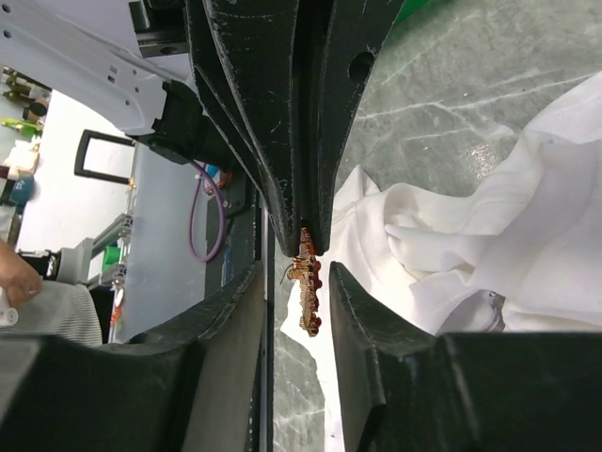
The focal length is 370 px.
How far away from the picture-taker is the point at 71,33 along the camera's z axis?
1.095 feet

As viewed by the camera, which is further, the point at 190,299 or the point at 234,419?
the point at 190,299

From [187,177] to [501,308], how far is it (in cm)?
57.9

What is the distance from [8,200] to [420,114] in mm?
2505

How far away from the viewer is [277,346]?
395mm

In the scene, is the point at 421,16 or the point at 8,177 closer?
the point at 421,16

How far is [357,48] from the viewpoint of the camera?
0.313ft

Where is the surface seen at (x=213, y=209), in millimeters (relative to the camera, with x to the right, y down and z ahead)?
(-143, -22, 560)

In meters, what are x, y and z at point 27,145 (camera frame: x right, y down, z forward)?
(-1.647, -0.459, 2.144)

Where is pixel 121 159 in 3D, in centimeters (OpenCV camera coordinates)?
(-74.6, -25.6, 146.8)

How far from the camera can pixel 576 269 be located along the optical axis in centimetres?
14.7

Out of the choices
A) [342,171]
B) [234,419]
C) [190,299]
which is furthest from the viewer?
[190,299]

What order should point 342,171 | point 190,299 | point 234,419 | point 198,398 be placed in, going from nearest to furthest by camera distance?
point 198,398
point 234,419
point 342,171
point 190,299

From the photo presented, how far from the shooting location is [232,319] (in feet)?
0.30

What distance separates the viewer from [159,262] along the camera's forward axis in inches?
27.28

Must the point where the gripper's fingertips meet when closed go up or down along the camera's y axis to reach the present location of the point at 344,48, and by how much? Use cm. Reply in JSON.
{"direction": "up", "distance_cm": 6.3}

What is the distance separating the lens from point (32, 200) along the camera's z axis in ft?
6.72

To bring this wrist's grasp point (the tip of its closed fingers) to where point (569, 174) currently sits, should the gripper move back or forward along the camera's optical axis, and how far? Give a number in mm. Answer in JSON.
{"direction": "forward", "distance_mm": 26}

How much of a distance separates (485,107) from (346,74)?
0.22 m

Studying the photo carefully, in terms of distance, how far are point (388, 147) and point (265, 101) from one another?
0.847 ft

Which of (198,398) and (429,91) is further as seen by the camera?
(429,91)

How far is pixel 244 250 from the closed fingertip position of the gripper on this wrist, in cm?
34.0

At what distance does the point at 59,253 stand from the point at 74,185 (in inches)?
48.53

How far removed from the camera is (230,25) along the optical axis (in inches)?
3.13

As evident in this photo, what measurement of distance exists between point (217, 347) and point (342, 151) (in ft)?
0.24

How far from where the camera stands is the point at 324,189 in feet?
0.43

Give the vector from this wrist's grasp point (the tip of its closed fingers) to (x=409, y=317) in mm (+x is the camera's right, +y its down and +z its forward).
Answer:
(77, 48, 110)
